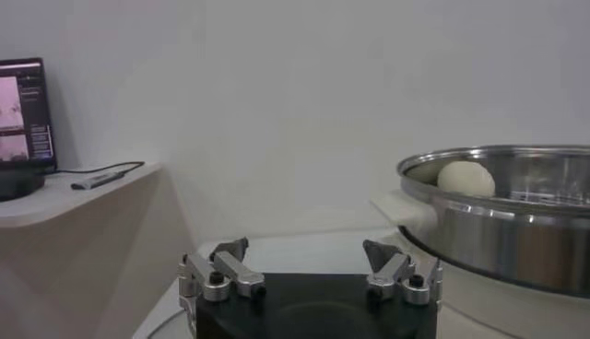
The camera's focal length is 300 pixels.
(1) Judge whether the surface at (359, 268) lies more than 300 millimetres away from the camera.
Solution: Yep.
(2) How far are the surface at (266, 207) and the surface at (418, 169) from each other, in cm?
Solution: 39.3
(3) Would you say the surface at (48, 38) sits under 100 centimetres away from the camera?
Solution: Yep.
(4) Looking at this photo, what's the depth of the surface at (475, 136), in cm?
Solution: 66.5
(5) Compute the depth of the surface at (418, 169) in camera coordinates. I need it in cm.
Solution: 43.2
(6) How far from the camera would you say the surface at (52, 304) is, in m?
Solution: 0.814
